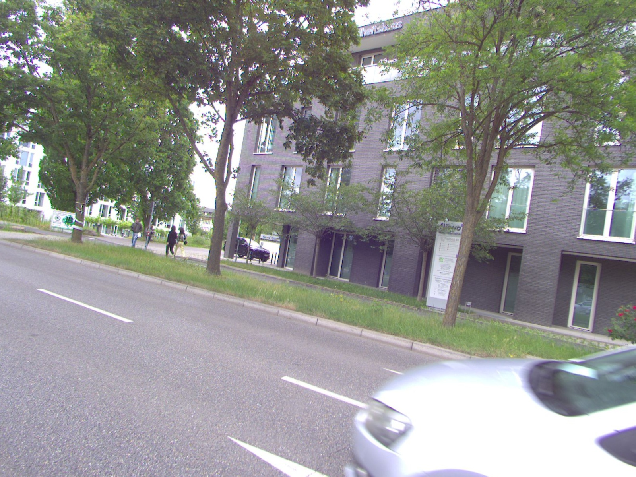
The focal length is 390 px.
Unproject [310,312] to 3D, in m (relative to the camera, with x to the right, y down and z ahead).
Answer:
(-0.16, 1.51, 8.25)

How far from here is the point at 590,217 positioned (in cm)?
1477

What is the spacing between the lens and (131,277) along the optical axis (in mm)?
11246

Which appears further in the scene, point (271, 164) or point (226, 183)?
point (271, 164)

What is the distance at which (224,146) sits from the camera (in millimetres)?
11908

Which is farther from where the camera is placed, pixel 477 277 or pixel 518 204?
pixel 477 277

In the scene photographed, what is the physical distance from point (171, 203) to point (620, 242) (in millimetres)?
32491

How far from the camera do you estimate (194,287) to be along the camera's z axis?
9894 mm

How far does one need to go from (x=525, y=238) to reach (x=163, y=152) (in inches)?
1150

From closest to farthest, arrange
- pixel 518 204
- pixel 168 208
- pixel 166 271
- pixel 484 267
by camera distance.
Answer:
pixel 166 271 → pixel 518 204 → pixel 484 267 → pixel 168 208

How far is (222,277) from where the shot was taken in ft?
41.4

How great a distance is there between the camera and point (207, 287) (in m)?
9.95

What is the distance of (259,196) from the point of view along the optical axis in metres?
21.9

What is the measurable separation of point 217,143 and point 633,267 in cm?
1575

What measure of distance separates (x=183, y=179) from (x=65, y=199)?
9.95 meters

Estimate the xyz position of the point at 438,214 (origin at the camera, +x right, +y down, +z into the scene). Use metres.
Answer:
(4.83, -0.93, 15.69)

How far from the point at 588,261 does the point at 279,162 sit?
17.0 m

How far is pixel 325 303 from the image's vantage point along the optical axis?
9.28 meters

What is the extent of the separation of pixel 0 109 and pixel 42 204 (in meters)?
77.0

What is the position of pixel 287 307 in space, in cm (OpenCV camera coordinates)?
(-68, 147, 866)

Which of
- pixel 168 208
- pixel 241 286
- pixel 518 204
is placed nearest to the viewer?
pixel 241 286

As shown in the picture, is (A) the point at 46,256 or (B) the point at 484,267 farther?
(B) the point at 484,267

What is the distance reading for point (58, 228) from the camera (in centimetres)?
2888
